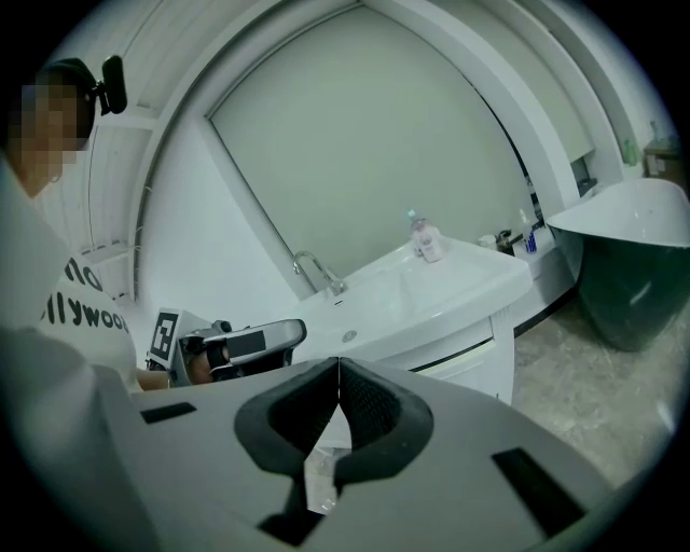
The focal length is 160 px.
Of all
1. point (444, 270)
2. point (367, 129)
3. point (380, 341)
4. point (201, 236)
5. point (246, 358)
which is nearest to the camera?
point (246, 358)

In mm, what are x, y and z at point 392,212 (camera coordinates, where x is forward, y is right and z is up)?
(825, 271, 351)

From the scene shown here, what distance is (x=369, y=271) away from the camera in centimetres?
72.9

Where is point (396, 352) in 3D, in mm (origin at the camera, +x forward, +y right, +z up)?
(269, 95, -133)

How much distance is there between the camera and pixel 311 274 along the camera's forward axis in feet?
3.445

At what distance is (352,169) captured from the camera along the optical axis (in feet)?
2.581

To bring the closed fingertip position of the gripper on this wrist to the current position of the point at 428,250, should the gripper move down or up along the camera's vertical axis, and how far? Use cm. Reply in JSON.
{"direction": "up", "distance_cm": 13.7}

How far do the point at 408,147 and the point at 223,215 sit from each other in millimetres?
1125

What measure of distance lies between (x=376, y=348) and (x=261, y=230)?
0.918 m

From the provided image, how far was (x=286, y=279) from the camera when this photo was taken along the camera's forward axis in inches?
35.04

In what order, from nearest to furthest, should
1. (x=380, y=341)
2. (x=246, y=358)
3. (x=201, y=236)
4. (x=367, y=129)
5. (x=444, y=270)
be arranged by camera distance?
(x=246, y=358), (x=380, y=341), (x=444, y=270), (x=367, y=129), (x=201, y=236)

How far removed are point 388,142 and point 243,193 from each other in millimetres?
909

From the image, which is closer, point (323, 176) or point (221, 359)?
point (221, 359)

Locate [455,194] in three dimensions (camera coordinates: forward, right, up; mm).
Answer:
(720, 608, 450)

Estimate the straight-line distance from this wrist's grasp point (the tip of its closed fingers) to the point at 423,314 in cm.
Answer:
21.1

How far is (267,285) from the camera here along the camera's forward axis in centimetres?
91.4

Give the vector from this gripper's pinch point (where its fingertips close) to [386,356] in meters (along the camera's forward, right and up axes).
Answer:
(0.170, 0.087, -0.091)

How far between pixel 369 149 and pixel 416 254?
0.624 metres

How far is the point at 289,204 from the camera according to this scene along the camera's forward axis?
920mm

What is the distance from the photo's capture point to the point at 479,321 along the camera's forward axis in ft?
0.832

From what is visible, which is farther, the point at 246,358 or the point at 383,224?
the point at 383,224

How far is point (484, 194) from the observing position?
67.7 centimetres

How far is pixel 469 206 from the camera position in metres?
0.722

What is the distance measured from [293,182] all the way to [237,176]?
437 millimetres

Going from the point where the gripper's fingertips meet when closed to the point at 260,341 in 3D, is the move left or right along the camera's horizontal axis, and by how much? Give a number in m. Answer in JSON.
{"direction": "left", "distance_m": 0.071}

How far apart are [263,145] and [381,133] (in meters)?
0.728

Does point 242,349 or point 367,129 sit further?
point 367,129
